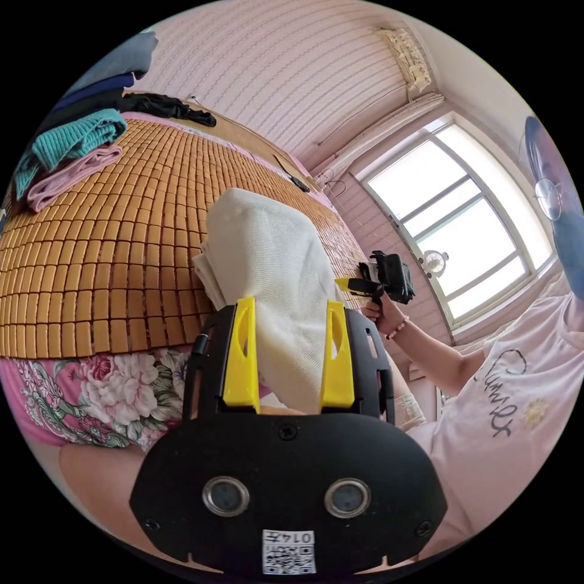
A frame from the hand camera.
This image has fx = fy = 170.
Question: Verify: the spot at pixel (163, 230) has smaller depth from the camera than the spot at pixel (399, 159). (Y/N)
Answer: Y

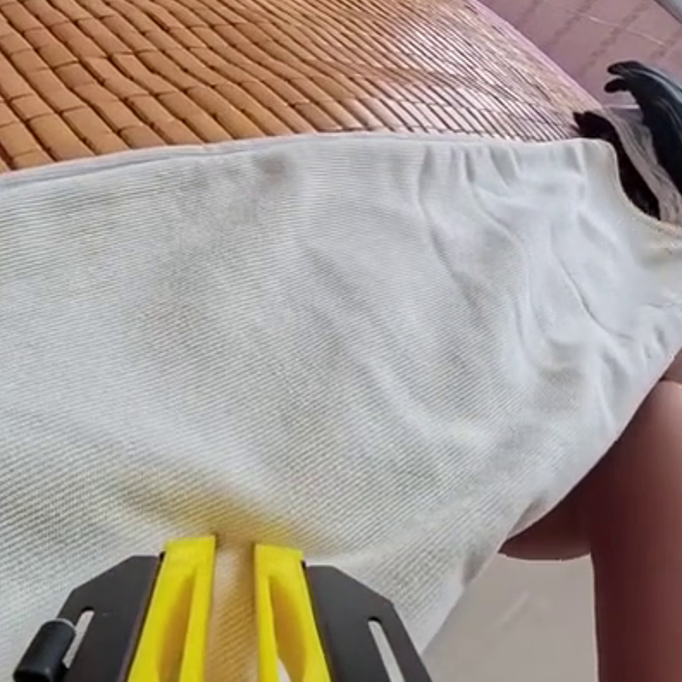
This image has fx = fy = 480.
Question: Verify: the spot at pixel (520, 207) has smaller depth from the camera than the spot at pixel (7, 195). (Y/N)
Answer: N

